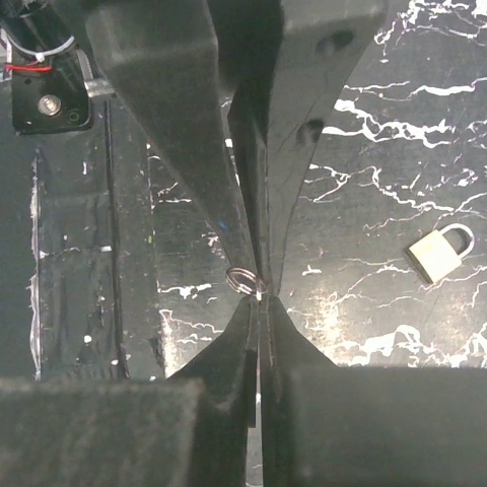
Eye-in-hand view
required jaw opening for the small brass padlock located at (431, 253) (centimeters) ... 3.6
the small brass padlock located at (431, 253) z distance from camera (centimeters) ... 37.6
